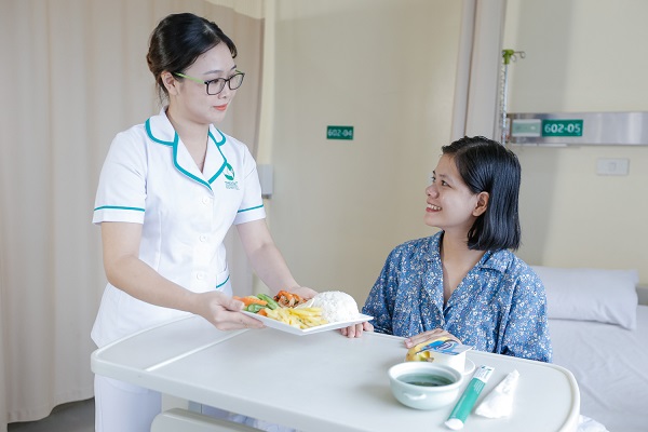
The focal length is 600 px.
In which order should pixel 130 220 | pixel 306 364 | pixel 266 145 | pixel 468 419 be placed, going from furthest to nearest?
pixel 266 145
pixel 130 220
pixel 306 364
pixel 468 419

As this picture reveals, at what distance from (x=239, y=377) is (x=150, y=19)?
8.31ft

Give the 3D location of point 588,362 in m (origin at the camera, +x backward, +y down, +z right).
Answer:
(-2.28, 0.56, 1.00)

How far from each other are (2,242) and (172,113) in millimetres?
1401

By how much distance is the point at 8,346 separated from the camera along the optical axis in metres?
2.62

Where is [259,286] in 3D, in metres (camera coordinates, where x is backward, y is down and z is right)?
(-4.16, 0.49, -0.44)

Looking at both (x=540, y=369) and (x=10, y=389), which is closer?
(x=540, y=369)

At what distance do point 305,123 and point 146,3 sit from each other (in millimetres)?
1263

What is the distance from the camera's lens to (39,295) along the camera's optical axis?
8.93 feet

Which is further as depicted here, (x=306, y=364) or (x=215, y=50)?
(x=215, y=50)

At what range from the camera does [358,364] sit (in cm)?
115

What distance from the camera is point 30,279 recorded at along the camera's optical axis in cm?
269

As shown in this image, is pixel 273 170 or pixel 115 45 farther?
pixel 273 170

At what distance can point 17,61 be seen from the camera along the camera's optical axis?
2.57 metres

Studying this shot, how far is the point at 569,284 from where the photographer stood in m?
2.61

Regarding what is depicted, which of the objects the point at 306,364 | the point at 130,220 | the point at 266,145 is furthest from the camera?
the point at 266,145

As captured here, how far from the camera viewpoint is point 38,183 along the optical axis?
8.83ft

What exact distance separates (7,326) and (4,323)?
19 mm

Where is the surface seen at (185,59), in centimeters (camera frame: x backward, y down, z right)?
(-152, -39, -35)

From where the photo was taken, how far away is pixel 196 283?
1.60 m

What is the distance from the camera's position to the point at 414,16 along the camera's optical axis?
345 centimetres

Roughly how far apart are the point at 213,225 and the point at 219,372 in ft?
1.93

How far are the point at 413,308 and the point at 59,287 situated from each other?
189 cm
